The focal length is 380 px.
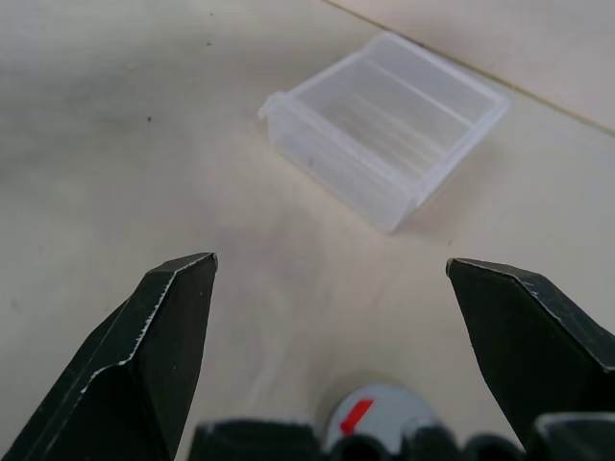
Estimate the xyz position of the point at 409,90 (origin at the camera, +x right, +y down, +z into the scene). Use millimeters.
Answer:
(81, -102, 281)

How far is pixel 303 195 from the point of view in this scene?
0.733 feet

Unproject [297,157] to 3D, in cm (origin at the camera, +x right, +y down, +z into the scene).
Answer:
(-0.2, -4.4, 23.5)

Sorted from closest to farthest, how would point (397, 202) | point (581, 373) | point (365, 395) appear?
1. point (581, 373)
2. point (365, 395)
3. point (397, 202)

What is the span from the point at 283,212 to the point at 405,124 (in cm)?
11.3

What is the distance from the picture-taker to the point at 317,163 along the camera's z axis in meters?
0.23

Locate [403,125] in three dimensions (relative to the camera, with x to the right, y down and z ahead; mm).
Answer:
(70, -70, 259)

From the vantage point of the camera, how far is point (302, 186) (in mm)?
227

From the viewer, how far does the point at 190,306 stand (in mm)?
82

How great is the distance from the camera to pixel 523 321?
72 millimetres

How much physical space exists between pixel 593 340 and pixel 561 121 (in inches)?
12.13

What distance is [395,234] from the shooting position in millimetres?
213

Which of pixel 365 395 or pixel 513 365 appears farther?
pixel 365 395

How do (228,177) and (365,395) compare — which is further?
(228,177)

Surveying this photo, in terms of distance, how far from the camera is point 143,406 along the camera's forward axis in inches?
2.40

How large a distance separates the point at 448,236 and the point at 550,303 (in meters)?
0.15

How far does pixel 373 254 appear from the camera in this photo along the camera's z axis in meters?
0.20

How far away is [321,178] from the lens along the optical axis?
227 mm

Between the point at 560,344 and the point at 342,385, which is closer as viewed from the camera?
the point at 560,344

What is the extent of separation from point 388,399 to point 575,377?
9.9cm

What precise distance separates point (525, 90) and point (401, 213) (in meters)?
0.20

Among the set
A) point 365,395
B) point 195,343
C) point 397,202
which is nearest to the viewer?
point 195,343

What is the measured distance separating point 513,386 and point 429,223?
154mm
